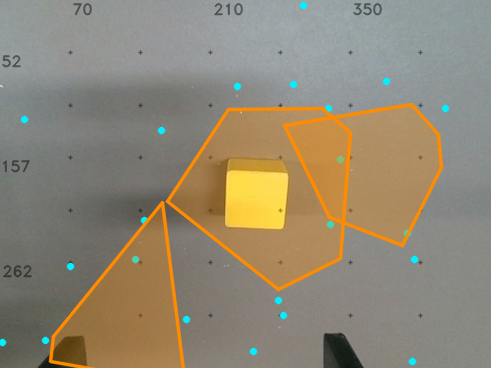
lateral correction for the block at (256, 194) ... right
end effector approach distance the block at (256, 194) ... 17.5 cm
